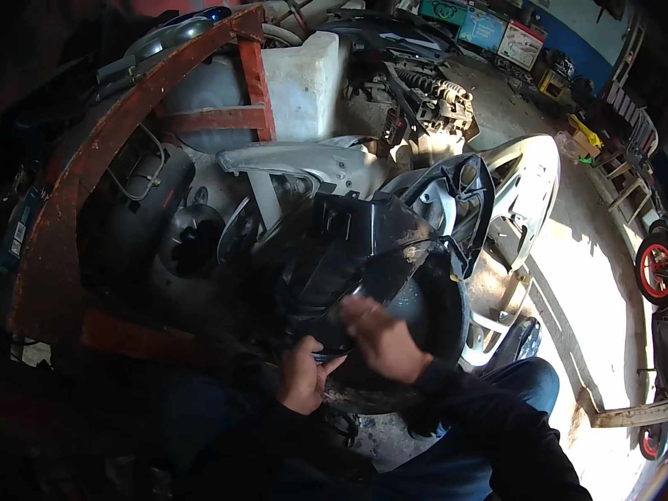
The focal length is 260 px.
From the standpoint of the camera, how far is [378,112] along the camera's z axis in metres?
1.132

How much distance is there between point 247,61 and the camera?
0.550 meters

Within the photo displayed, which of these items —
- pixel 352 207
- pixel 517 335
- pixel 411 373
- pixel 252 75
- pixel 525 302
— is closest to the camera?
pixel 411 373

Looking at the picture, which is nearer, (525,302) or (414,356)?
(414,356)

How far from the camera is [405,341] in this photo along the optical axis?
33.8cm

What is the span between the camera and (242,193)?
91.2cm

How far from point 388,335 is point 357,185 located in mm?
552

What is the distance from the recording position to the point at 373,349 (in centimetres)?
32.9

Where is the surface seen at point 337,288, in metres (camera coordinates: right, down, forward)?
(0.006, 0.062, 0.417)

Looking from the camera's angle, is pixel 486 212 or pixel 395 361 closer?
pixel 395 361

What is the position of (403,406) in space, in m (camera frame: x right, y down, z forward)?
(0.149, 0.330, 0.462)

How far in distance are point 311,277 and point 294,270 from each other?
0.040m

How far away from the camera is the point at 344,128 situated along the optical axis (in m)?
1.083

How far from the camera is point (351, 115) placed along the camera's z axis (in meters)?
1.150

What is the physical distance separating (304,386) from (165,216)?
70.6 cm

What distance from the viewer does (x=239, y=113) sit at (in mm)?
714

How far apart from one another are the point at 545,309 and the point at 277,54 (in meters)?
1.357

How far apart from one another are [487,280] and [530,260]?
26.6cm

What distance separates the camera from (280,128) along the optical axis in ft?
2.829

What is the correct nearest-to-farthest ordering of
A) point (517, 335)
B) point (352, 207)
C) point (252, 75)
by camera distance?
point (352, 207) < point (252, 75) < point (517, 335)

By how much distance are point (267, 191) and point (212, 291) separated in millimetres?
360

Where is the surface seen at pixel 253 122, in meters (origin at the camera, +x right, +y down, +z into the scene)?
(-0.267, -0.428, 0.751)

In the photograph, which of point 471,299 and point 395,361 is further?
point 471,299
